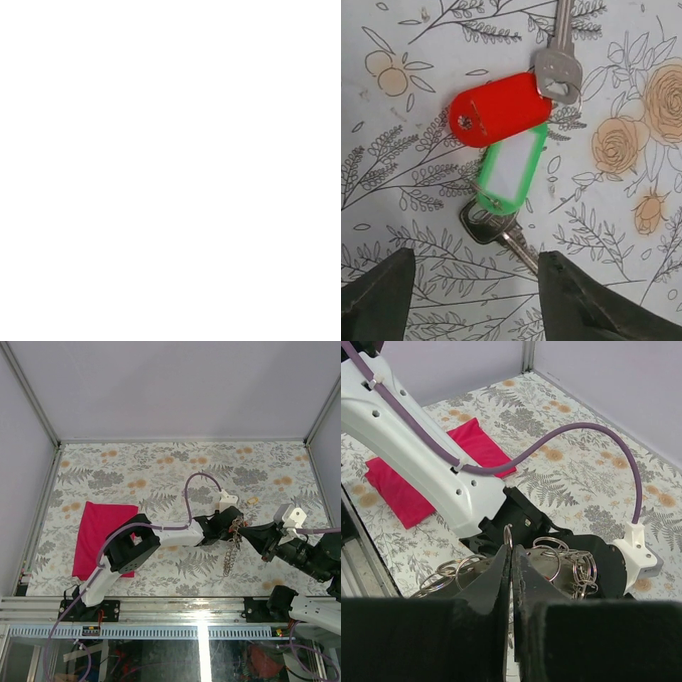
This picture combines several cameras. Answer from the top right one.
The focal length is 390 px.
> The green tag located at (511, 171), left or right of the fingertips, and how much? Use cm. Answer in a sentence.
The left/right displacement of the green tag located at (511, 171) relative to the tool tip is 1.5 centimetres right.
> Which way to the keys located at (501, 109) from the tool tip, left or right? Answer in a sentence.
Horizontally, the keys located at (501, 109) is offset from the gripper to the right.
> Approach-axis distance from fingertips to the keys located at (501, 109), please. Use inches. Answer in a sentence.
The forward offset of the keys located at (501, 109) from the gripper's fingertips along the approach axis is 1.8 inches.
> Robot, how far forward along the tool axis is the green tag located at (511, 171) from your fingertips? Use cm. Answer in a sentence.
The forward distance from the fingertips along the gripper's pointing direction to the green tag located at (511, 171) is 3.4 centimetres.
